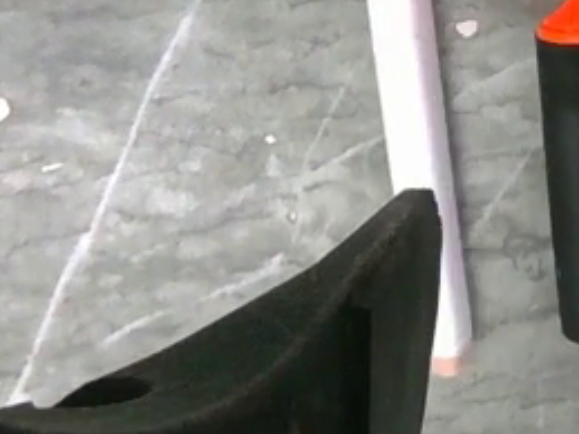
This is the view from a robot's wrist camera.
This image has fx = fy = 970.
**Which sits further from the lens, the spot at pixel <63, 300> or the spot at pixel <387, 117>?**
The spot at pixel <63, 300> is further away.

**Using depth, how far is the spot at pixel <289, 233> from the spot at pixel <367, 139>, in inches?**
Just about 1 in.

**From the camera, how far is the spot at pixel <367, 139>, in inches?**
Around 8 in.

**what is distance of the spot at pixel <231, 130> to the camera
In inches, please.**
The depth is 8 in.

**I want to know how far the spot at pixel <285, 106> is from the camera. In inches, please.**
Roughly 8 in from the viewpoint.

